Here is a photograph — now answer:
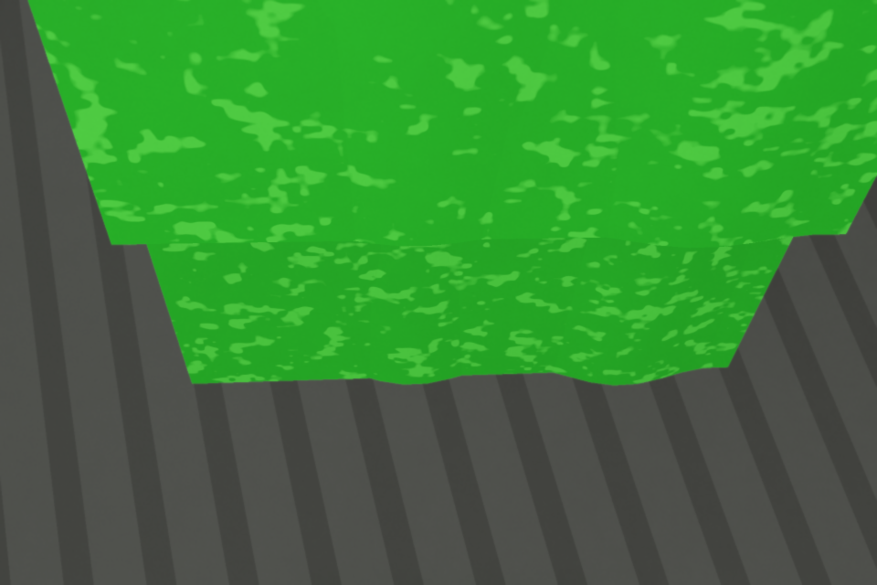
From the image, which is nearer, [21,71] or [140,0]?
[140,0]

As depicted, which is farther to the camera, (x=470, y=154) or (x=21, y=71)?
(x=21, y=71)

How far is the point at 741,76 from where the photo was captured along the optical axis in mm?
252

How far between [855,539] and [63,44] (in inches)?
16.76

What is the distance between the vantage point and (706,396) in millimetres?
594

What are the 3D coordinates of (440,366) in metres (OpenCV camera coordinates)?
(0.001, 0.022, 0.405)

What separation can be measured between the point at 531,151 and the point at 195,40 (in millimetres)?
71

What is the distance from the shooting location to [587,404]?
0.591m

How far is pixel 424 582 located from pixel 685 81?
33.9 cm

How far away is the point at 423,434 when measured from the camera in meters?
0.582

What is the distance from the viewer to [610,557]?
558 mm

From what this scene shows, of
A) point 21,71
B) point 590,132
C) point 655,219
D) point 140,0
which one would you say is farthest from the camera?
point 21,71

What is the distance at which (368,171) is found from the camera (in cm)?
27.8

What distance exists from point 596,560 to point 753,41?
0.349 meters

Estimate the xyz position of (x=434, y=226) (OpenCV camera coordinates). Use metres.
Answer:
(-0.001, -0.014, 0.295)

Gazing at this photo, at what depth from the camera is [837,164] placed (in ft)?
0.920

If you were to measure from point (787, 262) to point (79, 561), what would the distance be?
0.339m

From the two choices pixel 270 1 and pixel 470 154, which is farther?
pixel 470 154

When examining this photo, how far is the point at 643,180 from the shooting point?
0.283 m

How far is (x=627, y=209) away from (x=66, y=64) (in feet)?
0.392

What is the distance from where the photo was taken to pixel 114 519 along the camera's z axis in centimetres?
56.1

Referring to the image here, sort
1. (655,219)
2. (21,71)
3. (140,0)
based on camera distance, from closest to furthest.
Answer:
(140,0), (655,219), (21,71)

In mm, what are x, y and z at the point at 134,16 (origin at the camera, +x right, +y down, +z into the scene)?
(-53, -48, 238)
